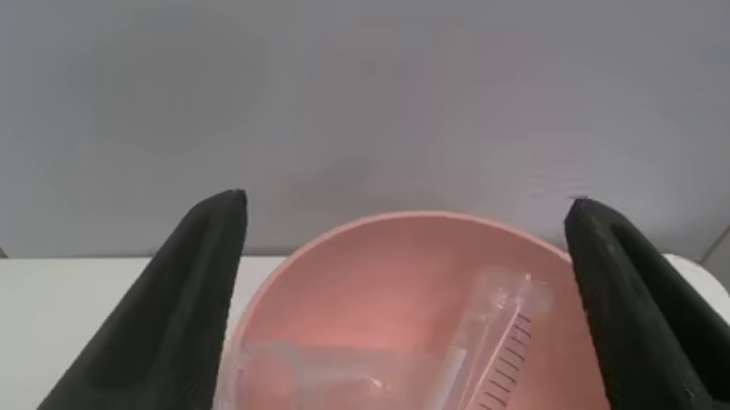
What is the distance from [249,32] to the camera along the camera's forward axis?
0.212 m

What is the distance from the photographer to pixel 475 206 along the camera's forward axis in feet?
0.965

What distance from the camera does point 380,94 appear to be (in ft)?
0.780

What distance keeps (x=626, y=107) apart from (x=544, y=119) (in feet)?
0.115

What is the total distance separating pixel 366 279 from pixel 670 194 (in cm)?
17.2

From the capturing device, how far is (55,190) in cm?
26.1

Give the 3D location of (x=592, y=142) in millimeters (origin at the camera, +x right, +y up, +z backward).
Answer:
(104, 28, -267)

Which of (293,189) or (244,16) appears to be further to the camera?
(293,189)

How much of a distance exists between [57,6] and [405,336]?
181mm

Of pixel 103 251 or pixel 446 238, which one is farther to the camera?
pixel 103 251

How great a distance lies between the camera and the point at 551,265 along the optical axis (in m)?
0.223

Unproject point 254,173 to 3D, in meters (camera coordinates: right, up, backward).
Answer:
(-0.050, 0.014, -0.264)

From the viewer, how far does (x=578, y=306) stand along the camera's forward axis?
216mm

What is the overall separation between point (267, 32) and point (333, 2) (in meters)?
0.026

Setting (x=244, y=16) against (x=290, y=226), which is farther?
(x=290, y=226)

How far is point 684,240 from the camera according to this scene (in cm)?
32.9

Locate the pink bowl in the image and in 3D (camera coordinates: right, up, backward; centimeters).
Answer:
(324,286), at (-1.6, -3.3, -22.8)

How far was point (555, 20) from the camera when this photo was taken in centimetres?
21.9
